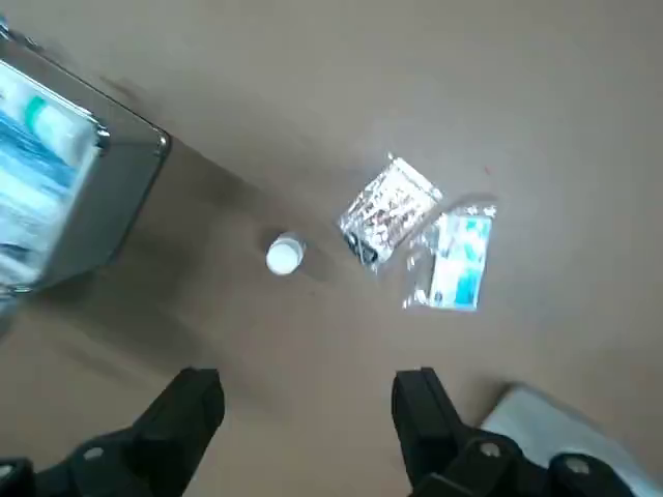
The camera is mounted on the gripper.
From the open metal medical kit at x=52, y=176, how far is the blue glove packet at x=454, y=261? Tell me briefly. About 39.7cm, straight-line.
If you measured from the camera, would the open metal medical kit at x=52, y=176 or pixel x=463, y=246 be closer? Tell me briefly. The open metal medical kit at x=52, y=176 is in front.
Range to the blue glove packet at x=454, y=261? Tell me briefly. 45.5cm or so.
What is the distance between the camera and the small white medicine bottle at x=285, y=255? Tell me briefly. It's about 40.3cm away.
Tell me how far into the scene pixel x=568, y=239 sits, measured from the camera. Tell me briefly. Depth: 44.6cm.
